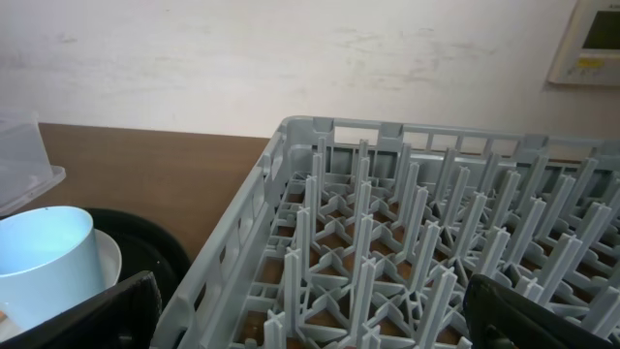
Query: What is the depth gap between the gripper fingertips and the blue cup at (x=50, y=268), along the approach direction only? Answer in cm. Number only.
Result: 9.1
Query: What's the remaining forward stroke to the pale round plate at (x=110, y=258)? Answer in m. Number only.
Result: 0.172
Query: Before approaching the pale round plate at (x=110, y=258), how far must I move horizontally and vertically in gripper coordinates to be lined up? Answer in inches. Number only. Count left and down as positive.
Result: 7.7, 5.2
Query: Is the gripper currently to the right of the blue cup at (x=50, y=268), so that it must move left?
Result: yes
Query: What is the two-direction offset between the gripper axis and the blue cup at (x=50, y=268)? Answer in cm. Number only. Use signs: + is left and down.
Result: 17.3, 7.3
